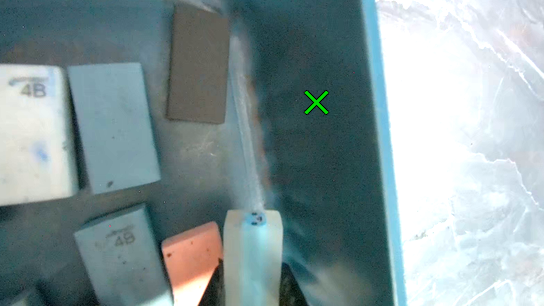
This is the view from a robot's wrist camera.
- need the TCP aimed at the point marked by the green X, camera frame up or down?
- up
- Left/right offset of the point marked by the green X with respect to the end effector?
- 0.9 inches to the right
